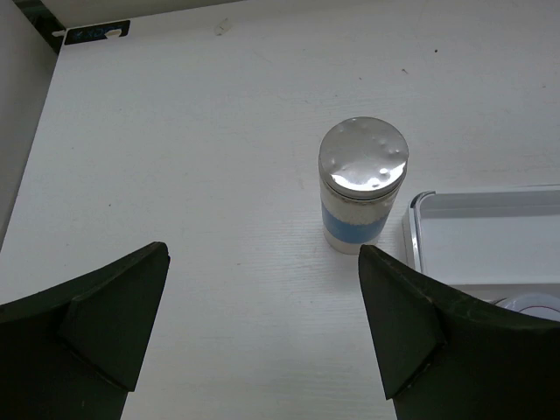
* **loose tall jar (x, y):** x=363, y=184
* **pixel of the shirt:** not in frame
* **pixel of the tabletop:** x=192, y=131
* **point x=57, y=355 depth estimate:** 77 mm
